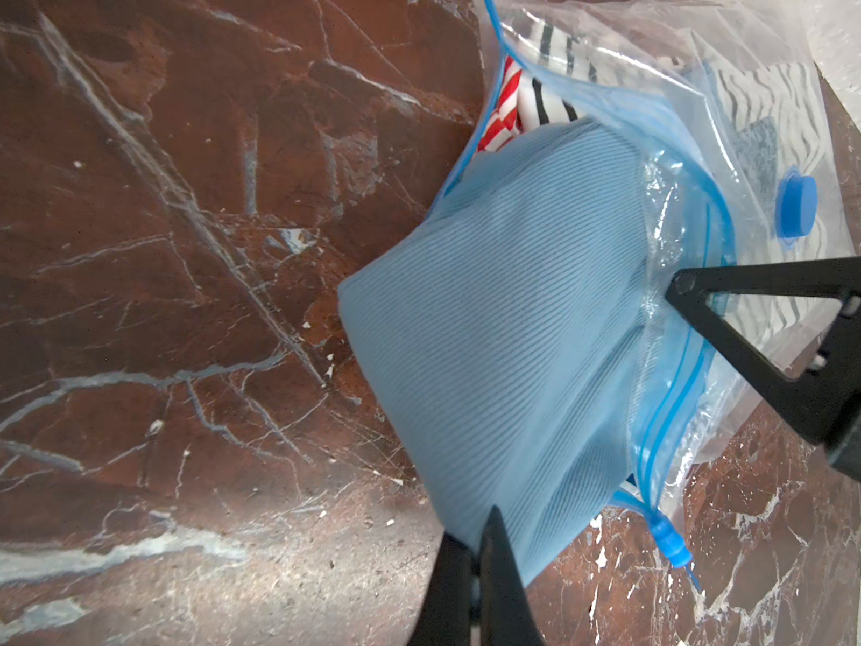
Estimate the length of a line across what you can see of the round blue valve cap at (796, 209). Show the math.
Actual size: about 4.7 cm
Edges: (796, 171), (796, 238)
Apparent size = 238 - 171 = 67 px
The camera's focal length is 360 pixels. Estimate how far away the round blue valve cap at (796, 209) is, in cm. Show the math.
Depth = focal length * actual size / apparent size = 360 * 4.7 / 67 = 25.3 cm
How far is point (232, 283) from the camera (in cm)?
13.8
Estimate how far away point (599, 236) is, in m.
0.143
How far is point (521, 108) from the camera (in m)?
0.167
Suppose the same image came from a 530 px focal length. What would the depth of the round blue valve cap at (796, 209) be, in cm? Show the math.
Depth = focal length * actual size / apparent size = 530 * 4.7 / 67 = 37.2 cm
